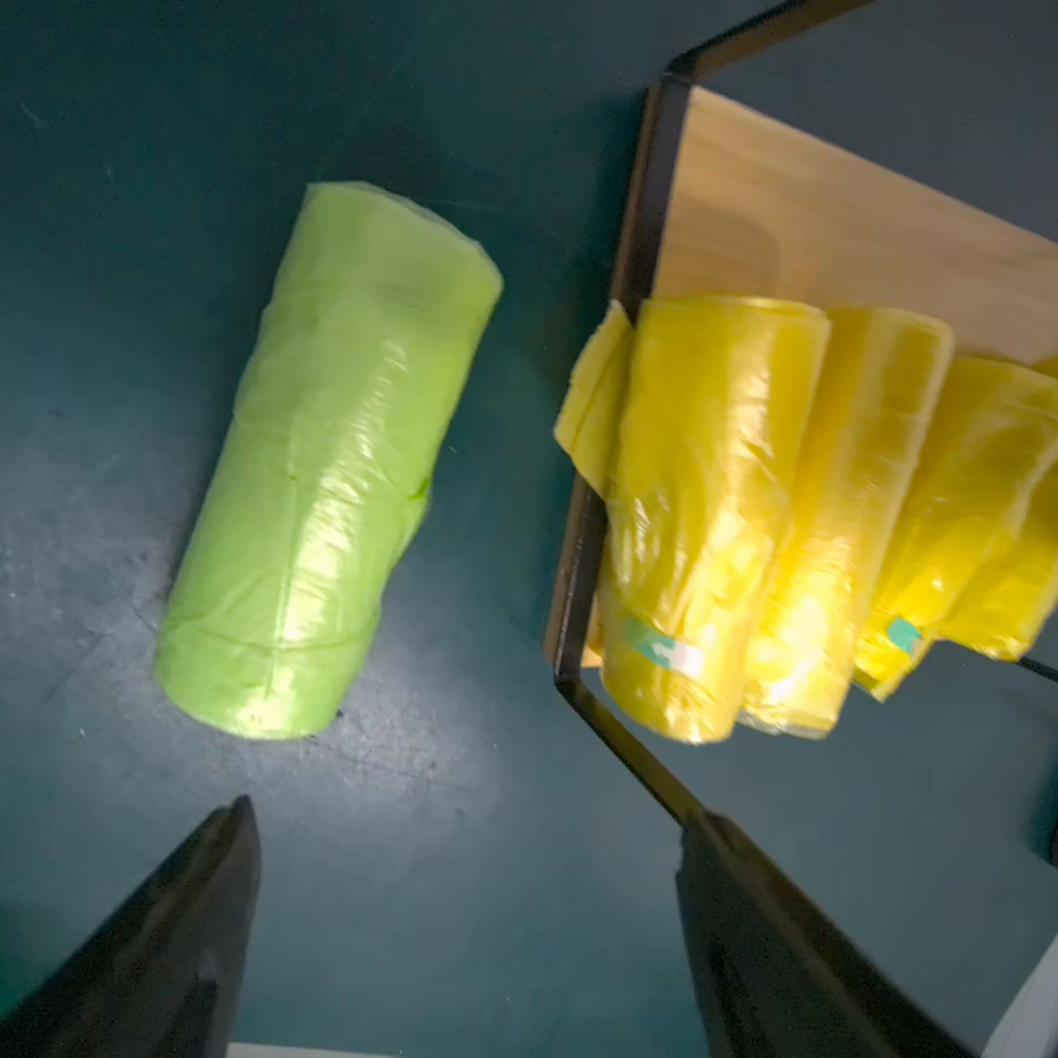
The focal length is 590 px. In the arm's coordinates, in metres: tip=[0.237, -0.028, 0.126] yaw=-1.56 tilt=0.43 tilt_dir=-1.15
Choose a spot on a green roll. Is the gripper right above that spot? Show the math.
Green roll: at (383, 299)
Spot straight below the gripper: (365, 630)
Offset right in the picture ≈ 0.008 m
Offset up in the picture ≈ 0.079 m
Picture right, in the arm's axes = (cos(yaw), sin(yaw)) = (cos(-1.56), sin(-1.56)) = (0.011, -1.000)
Picture up, in the arm's axes = (-sin(yaw), cos(yaw)) = (1.000, 0.011)
Move = offset right × picture right + offset up × picture up = 0.008 × (0.011, -1.000) + 0.079 × (1.000, 0.011) = (0.079, -0.007) m
New position = tip + move = (0.237, -0.028) + (0.079, -0.007) = (0.316, -0.035) m
Length of the move = √(0.079² + (-0.007)²) = 0.079 m
Lined up (within 0.02 m)? 0.079 ≥ 0.02, so no
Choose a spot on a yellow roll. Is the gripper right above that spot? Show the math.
Yellow roll: at (724, 368)
Spot straight below the gripper: (365, 630)
Offset right in the picture ≈ 0.098 m
Offset up in the picture ≈ 0.063 m
Picture right, in the arm's axes = (cos(yaw), sin(yaw)) = (cos(-1.56), sin(-1.56)) = (0.011, -1.000)
Picture up, in the arm's axes = (-sin(yaw), cos(yaw)) = (1.000, 0.011)
Move = offset right × picture right + offset up × picture up = 0.098 × (0.011, -1.000) + 0.063 × (1.000, 0.011) = (0.064, -0.097) m
New position = tip + move = (0.237, -0.028) + (0.064, -0.097) = (0.301, -0.125) m
Length of the move = √(0.064² + (-0.097)²) = 0.116 m
Lined up (within 0.02 m)? 0.116 ≥ 0.02, so no
